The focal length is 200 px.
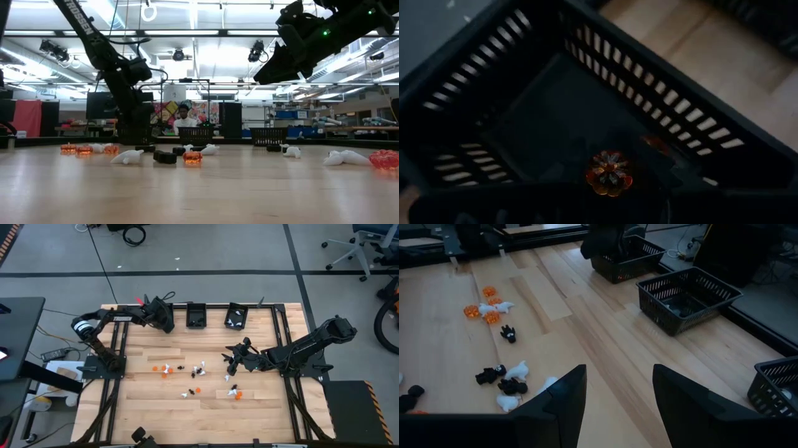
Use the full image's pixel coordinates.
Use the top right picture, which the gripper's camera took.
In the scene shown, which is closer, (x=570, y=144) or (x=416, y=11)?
(x=570, y=144)

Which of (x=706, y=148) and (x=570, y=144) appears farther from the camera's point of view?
(x=570, y=144)

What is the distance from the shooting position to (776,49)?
13.9cm

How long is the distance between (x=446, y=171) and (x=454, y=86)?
0.146ft

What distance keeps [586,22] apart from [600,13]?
0.216 ft

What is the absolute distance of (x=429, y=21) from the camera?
176 millimetres

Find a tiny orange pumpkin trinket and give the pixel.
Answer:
(608, 173)

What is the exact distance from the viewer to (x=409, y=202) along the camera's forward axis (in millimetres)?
139

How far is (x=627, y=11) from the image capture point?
15.6 centimetres

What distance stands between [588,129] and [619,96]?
0.032 meters

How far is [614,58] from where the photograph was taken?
0.111 m

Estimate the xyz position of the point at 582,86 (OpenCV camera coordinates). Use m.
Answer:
(-0.012, -0.020, 0.146)

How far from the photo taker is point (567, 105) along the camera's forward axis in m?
0.145

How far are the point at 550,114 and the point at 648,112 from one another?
6.8 centimetres

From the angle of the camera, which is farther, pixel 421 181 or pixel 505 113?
pixel 505 113

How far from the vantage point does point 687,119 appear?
0.104m

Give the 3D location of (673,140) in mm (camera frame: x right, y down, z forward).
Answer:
(46, 17, 126)

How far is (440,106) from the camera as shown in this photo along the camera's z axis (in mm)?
109
